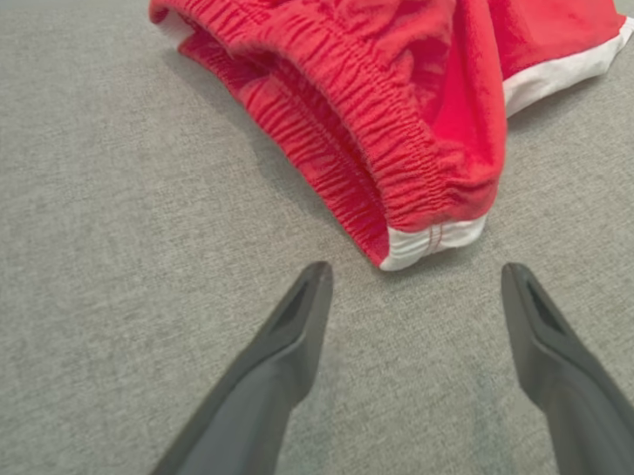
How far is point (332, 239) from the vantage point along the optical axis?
152 mm

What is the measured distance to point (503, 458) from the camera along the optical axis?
0.109m

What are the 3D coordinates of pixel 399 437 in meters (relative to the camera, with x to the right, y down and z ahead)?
(0.022, 0.056, 0.114)

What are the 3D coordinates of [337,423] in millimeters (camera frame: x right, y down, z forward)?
(5, 51, 117)

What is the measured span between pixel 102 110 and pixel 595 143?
221 millimetres

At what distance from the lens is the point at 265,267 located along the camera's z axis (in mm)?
147

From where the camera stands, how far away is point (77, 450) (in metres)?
0.118

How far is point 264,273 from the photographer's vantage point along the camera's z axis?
0.477ft

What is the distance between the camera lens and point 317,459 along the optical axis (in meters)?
0.112

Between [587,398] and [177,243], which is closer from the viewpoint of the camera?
[587,398]

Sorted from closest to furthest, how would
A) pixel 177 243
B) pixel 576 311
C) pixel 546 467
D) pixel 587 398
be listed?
pixel 587 398, pixel 546 467, pixel 576 311, pixel 177 243

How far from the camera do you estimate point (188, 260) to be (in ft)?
0.491

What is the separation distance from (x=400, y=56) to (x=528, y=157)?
8.5cm

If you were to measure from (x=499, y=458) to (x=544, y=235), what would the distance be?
83 millimetres

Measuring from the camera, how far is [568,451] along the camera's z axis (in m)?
0.062

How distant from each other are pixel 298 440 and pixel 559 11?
218 millimetres

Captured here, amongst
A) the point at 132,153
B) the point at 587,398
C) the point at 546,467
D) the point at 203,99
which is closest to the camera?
the point at 587,398

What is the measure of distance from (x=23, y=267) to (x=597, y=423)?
16.5 cm

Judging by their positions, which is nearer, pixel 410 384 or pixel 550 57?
pixel 410 384

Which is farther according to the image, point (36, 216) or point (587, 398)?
point (36, 216)

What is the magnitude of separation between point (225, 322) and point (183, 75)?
5.42 inches

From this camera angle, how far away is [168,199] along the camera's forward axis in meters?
0.167

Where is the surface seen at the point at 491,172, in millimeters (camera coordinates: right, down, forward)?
(52, -20, 123)
